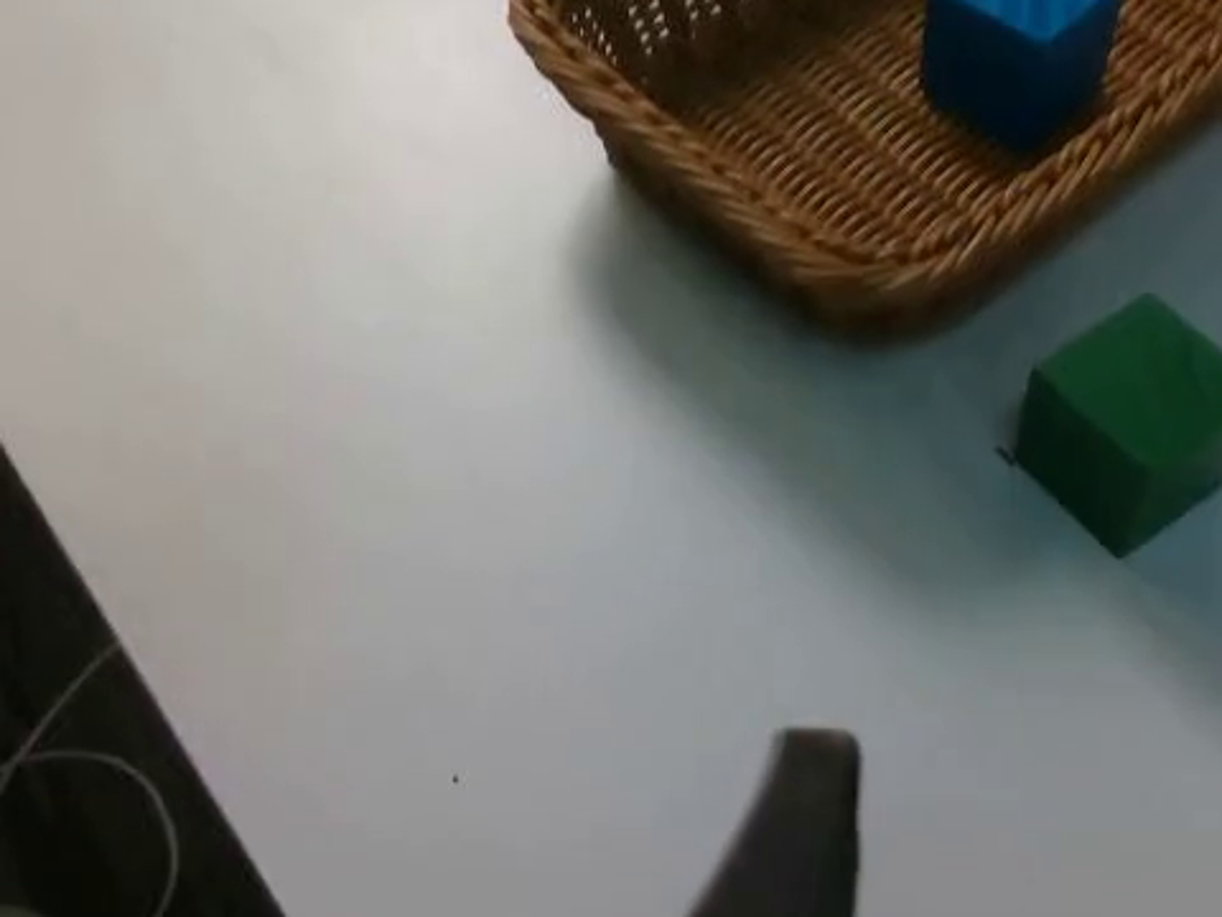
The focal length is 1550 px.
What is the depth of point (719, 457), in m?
0.493
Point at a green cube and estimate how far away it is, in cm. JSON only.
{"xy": [1139, 421], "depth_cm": 44.3}
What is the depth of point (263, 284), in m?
0.530
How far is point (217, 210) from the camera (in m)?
0.549
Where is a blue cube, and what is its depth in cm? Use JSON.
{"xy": [1019, 34], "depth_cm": 51.8}
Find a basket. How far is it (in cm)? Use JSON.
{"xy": [742, 192], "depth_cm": 46.8}
